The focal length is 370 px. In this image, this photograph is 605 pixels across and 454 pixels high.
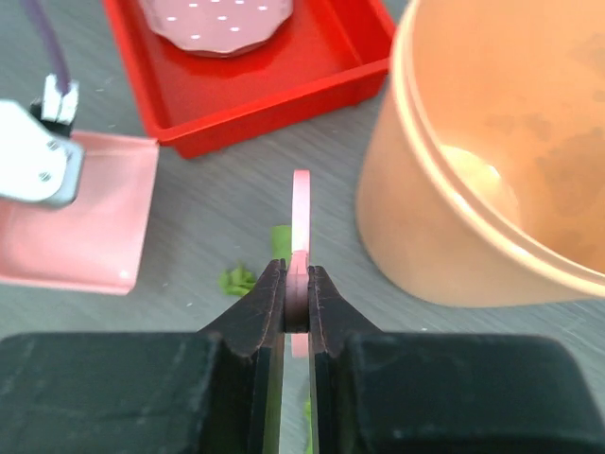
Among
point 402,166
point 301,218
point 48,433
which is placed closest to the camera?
point 48,433

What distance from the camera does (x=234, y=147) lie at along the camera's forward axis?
44.2 cm

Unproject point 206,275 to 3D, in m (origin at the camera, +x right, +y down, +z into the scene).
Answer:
(-0.104, 0.052, 0.397)

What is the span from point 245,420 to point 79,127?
48.7cm

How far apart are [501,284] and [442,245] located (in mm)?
40

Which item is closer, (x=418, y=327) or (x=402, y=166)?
(x=402, y=166)

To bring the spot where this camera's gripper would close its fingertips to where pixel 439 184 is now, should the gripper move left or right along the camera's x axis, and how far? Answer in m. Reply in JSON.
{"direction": "right", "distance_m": 0.069}

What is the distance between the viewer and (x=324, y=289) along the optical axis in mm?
110

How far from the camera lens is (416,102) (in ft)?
0.599

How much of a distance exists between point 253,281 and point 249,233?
54 mm

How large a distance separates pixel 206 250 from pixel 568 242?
367 millimetres

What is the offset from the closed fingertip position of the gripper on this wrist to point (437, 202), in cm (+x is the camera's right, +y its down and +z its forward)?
(7.3, -3.1, 4.6)

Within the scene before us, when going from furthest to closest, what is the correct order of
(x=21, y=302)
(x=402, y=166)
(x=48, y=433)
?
1. (x=21, y=302)
2. (x=402, y=166)
3. (x=48, y=433)

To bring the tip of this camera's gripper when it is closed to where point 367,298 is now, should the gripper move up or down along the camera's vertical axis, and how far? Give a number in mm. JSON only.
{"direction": "down", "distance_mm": 59}

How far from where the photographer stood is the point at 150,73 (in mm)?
446

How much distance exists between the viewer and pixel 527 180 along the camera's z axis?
41.3cm

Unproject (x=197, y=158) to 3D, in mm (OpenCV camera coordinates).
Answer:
(-126, -80, 436)

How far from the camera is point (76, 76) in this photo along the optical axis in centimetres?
46.2

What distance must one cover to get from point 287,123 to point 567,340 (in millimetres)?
391

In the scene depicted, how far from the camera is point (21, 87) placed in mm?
455

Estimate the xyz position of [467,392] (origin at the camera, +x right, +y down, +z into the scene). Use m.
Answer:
(0.014, 0.014, 0.031)

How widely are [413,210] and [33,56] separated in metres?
0.521

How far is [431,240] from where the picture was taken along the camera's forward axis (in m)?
0.233

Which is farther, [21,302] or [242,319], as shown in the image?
[21,302]

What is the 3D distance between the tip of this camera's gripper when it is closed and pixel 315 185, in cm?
29.1

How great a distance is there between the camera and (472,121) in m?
0.409

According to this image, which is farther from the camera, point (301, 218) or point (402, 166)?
point (402, 166)
